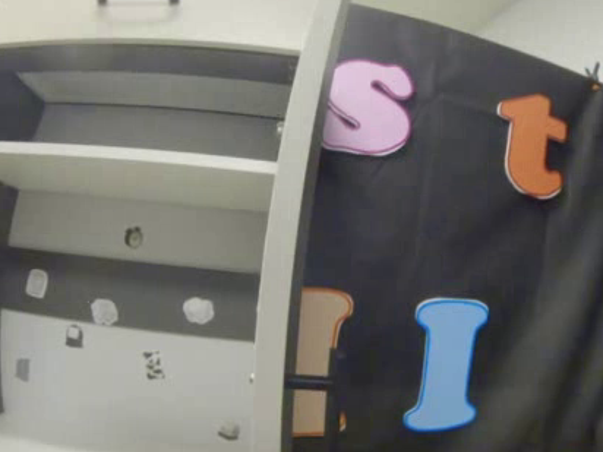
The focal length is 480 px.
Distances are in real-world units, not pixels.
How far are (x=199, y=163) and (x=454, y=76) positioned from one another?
26.49 inches

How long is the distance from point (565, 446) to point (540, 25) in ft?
6.36

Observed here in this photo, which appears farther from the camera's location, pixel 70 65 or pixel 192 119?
pixel 192 119

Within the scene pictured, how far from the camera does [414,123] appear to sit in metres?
0.90

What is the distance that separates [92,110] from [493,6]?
7.179ft

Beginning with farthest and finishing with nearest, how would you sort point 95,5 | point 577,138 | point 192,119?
point 577,138
point 192,119
point 95,5

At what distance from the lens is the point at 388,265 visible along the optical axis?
85.7cm

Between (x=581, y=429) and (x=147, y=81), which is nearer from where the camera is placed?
(x=147, y=81)

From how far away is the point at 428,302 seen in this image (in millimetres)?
856

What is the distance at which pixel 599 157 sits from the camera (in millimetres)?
936

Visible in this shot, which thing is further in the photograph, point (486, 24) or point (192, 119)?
point (486, 24)

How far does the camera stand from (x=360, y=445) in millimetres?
823

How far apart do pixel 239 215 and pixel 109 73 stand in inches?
13.22

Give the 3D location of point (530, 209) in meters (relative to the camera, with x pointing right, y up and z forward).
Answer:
(0.479, 0.047, 0.902)

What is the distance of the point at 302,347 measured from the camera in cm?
81.8

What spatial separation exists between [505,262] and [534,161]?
0.26 meters

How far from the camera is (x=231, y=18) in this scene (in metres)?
0.52

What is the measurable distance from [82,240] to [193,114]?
30.3 cm

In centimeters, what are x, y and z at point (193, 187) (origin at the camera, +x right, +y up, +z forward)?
(-14.4, 5.8, 61.1)

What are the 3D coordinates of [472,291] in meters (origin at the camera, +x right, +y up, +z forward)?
(0.334, -0.146, 0.866)

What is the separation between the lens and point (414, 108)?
0.90 m

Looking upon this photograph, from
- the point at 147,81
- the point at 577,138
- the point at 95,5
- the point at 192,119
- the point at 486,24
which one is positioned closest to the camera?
the point at 95,5

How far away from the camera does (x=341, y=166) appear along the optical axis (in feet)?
2.89
